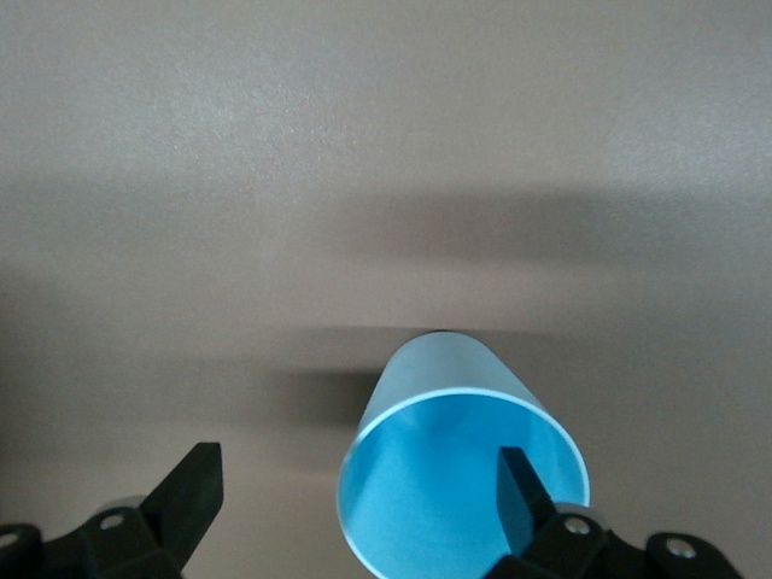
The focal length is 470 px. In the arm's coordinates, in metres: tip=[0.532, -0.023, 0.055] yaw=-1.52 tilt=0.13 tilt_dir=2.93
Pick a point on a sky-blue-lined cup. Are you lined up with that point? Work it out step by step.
Sky-blue-lined cup: pixel (416, 485)
Spot straight below the gripper: (360, 471)
Error right in the picture: about 0.020 m
Error up in the picture: about -0.023 m
Picture right, in the arm's axes = (cos(yaw), sin(yaw)) = (cos(-1.52), sin(-1.52)) = (0.051, -0.999)
Picture up, in the arm's axes = (-sin(yaw), cos(yaw)) = (0.999, 0.051)
Move = error right * picture right + error up * picture up = 0.020 * (0.051, -0.999) + (-0.023) * (0.999, 0.051) = (-0.022, -0.021) m
Goal = tip + move = (0.532, -0.023) + (-0.022, -0.021) = (0.510, -0.044) m
Length of the move = sqrt((-0.022)^2 + (-0.021)^2) = 0.030 m
Lined up (within 0.02 m)? 0.030 >= 0.02, so no
